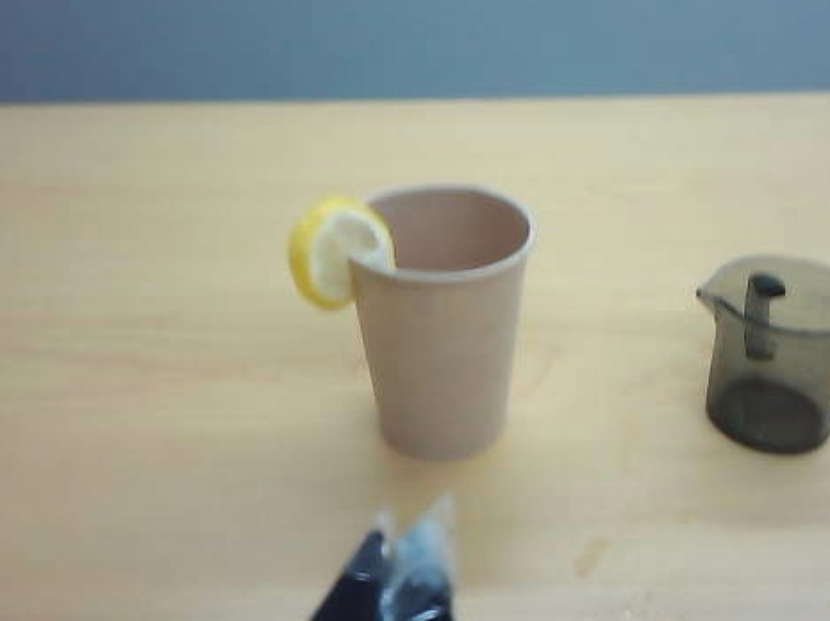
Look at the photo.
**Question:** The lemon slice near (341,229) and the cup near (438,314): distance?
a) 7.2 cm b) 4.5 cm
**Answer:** b) 4.5 cm

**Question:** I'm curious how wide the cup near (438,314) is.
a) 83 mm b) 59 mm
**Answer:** b) 59 mm

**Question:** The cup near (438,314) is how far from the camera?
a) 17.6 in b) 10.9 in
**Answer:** b) 10.9 in

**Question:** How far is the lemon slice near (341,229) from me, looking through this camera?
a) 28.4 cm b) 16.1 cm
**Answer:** a) 28.4 cm

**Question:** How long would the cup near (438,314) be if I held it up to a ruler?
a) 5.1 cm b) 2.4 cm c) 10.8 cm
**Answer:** c) 10.8 cm

